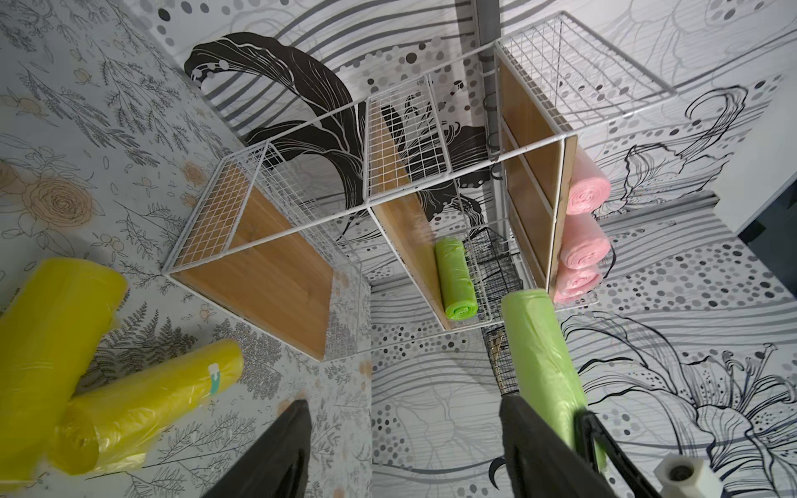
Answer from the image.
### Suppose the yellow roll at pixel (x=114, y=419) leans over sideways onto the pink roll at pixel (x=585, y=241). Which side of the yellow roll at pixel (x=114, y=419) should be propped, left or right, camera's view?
Right

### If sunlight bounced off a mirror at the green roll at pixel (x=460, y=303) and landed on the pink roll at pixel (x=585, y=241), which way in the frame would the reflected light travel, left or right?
Right

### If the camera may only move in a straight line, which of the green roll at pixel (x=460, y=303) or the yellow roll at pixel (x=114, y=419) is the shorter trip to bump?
The yellow roll

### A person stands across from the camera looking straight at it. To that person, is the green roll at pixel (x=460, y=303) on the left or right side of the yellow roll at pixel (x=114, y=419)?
Left

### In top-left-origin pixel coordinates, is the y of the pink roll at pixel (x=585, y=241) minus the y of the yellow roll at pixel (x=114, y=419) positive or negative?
Negative

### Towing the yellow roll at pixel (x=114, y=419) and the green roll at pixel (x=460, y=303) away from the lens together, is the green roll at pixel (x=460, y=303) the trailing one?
No

